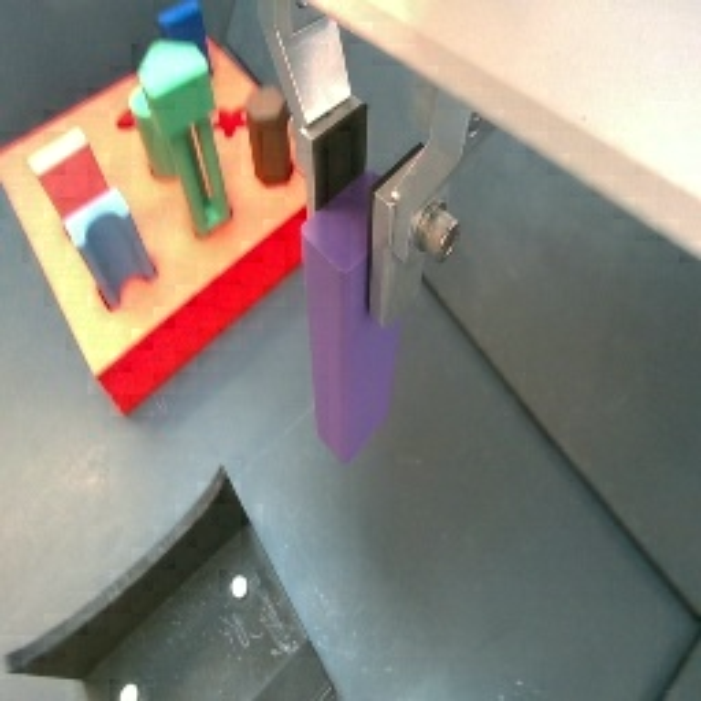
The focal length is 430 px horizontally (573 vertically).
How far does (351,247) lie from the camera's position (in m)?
0.139

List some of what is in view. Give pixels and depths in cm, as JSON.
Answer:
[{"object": "red board", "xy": [165, 288], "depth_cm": 32.5}]

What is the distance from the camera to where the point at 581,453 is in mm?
309

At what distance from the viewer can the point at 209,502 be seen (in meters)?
0.243

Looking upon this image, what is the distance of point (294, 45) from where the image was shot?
0.402ft

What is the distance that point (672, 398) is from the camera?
0.901 ft

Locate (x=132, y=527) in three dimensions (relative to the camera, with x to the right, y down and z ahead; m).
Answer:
(-0.149, 0.095, 0.302)

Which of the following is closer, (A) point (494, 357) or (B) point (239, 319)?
(A) point (494, 357)

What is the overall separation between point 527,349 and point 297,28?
0.270 metres

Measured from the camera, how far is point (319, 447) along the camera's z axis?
1.072 feet

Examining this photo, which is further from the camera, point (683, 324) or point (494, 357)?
point (494, 357)

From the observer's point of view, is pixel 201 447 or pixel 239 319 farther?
pixel 239 319

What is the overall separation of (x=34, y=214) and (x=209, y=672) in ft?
1.016

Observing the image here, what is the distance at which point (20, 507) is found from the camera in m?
0.308

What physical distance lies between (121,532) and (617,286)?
0.369m

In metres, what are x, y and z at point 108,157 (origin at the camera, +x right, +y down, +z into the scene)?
(-0.214, -0.132, 0.386)

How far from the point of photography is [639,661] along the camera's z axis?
0.878ft

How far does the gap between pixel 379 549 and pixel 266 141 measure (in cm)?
24.8
